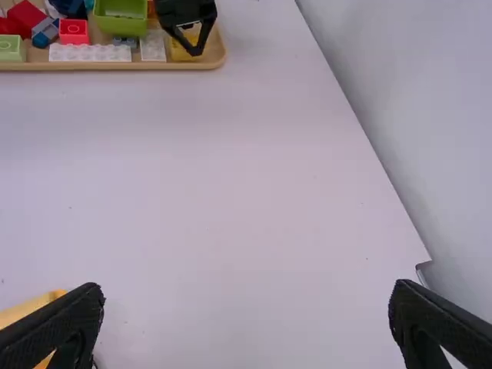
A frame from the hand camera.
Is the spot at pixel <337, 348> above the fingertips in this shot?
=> no
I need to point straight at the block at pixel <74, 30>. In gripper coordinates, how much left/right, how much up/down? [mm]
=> left 226 millimetres, up 88 millimetres
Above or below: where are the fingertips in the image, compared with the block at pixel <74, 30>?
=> below
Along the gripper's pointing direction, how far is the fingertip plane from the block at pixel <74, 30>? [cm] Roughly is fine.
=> 36 centimetres
